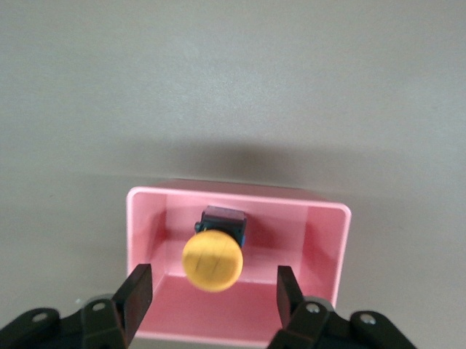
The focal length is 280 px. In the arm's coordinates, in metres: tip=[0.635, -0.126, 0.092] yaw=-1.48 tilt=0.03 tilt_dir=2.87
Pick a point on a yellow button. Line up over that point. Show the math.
Yellow button: pixel (212, 256)
Going straight down, the gripper lands at: (217, 271)
Offset right in the image: about -0.003 m
Offset up in the image: about 0.009 m
Image right, in the arm's axes = (cos(yaw), sin(yaw)) = (cos(-1.48), sin(-1.48)) = (0.091, -0.996)
Image up, in the arm's axes = (-sin(yaw), cos(yaw)) = (0.996, 0.091)
Move = offset right * image right + offset up * image up = -0.003 * (0.091, -0.996) + 0.009 * (0.996, 0.091) = (0.009, 0.004) m
Target = tip + move = (0.635, -0.126) + (0.009, 0.004) = (0.644, -0.122) m
Length of the move = sqrt(0.009^2 + 0.004^2) = 0.010 m
Lined up before the move (within 0.02 m)? 0.010 < 0.02, so yes
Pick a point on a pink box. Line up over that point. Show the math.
Pink box: pixel (296, 229)
Going straight down, the gripper lands at: (217, 271)
Offset right in the image: about 0.066 m
Offset up in the image: about -0.003 m
Image right, in the arm's axes = (cos(yaw), sin(yaw)) = (cos(-1.48), sin(-1.48)) = (0.091, -0.996)
Image up, in the arm's axes = (-sin(yaw), cos(yaw)) = (0.996, 0.091)
Move = offset right * image right + offset up * image up = 0.066 * (0.091, -0.996) + (-0.003) * (0.996, 0.091) = (0.003, -0.066) m
Target = tip + move = (0.635, -0.126) + (0.003, -0.066) = (0.638, -0.192) m
Length of the move = sqrt(0.003^2 + (-0.066)^2) = 0.066 m
Lined up before the move (within 0.02 m)? 0.066 >= 0.02, so no
